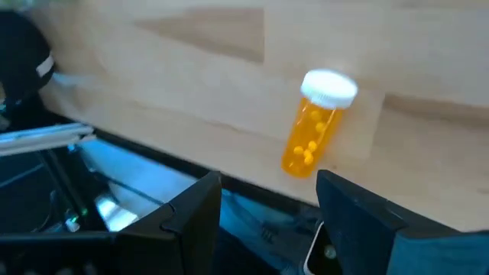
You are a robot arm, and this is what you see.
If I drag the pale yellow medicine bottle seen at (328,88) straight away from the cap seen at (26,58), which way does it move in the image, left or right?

right

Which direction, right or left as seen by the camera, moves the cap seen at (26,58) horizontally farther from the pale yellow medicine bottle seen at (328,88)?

left

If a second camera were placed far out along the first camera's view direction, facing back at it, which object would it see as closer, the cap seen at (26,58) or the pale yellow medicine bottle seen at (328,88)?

the cap

